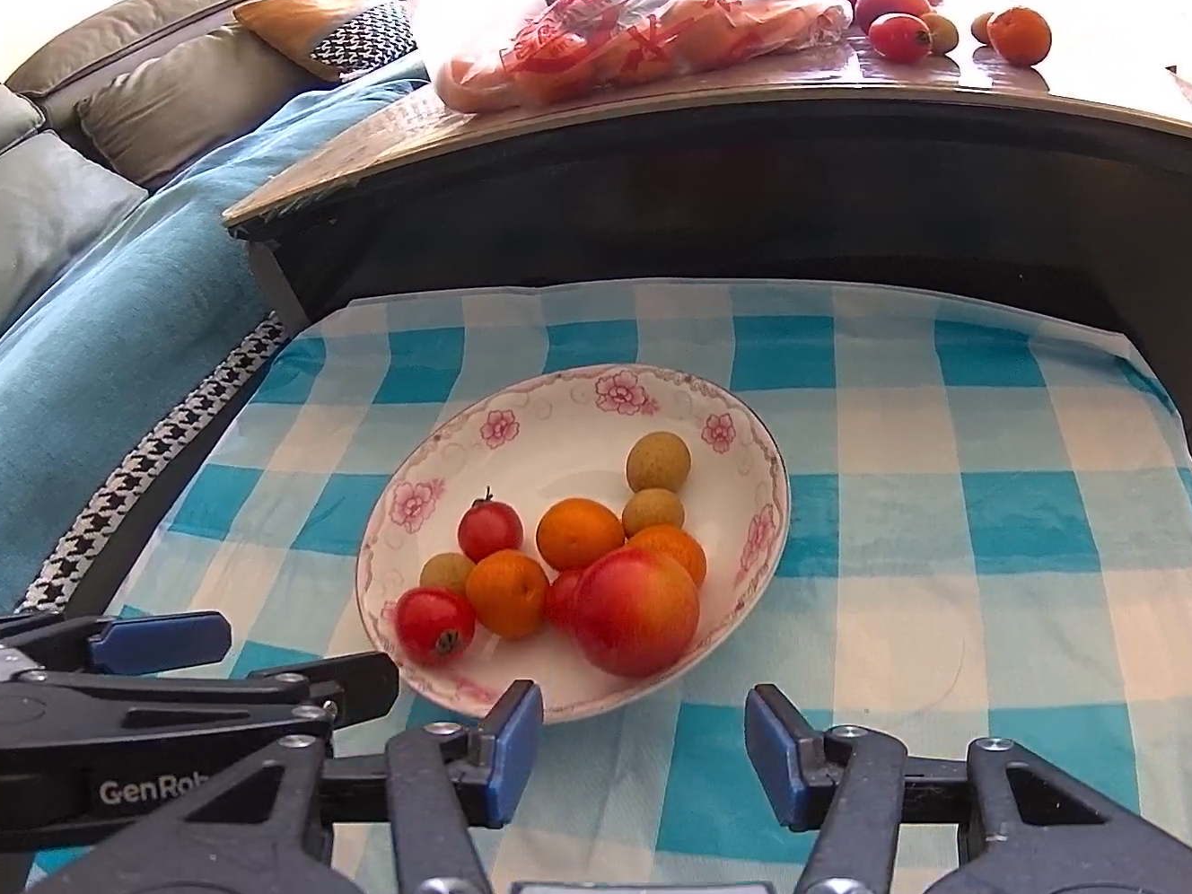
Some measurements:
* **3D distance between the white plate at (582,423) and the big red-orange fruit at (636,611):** 144 millimeters
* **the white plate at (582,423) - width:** 178 millimeters
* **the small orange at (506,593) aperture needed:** 30 millimeters
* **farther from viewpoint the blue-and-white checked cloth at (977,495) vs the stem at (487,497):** the stem
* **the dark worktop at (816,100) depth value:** 237 millimeters
